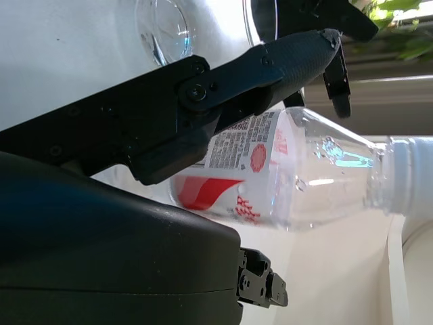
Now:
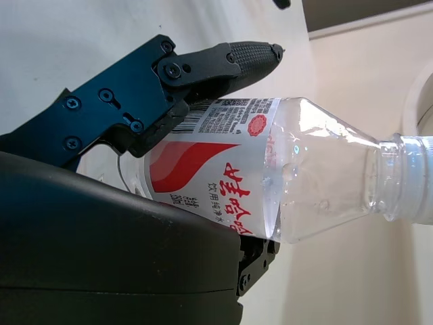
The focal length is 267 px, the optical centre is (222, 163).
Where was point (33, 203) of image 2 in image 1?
on the gripper
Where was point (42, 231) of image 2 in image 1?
on the gripper
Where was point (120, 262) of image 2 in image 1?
on the gripper
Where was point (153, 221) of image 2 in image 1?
on the gripper
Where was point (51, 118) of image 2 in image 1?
on the gripper
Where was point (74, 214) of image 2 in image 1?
on the gripper
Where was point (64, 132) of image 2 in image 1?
on the gripper
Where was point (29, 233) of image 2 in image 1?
on the gripper
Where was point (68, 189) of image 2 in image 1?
on the gripper
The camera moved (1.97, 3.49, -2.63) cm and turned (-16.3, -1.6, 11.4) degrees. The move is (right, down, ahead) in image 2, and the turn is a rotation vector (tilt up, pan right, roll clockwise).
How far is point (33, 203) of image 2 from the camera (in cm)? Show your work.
In image 1: it moves with the camera, so can't triangulate
Depth ≈ 4.8 cm
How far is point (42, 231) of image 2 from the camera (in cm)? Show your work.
In image 1: it moves with the camera, so can't triangulate
Depth ≈ 4.9 cm
